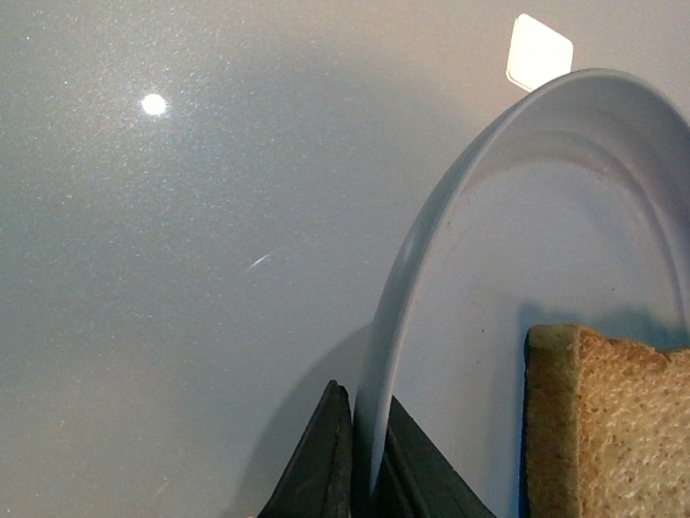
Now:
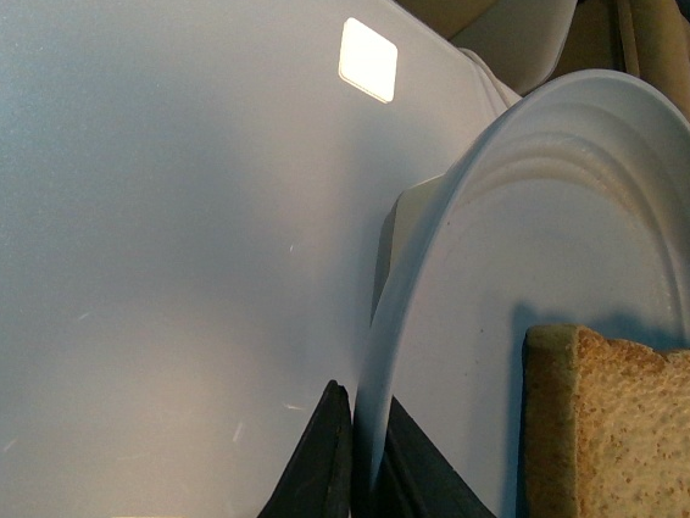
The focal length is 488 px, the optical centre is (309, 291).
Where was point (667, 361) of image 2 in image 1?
moved
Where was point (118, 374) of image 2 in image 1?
hidden
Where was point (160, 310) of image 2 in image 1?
hidden
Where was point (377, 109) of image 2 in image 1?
out of view
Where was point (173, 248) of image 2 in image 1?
hidden
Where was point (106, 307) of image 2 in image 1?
hidden
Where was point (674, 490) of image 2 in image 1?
moved
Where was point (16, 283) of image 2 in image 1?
hidden
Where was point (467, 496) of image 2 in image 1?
on the gripper
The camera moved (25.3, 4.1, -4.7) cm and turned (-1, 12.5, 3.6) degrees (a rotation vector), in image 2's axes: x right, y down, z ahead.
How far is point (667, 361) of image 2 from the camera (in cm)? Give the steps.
Match in image 1: it moved, so can't triangulate
Depth ≈ 15.4 cm
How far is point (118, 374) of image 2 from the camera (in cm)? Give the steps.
Match in image 1: hidden, so can't triangulate
Depth ≈ 34.4 cm
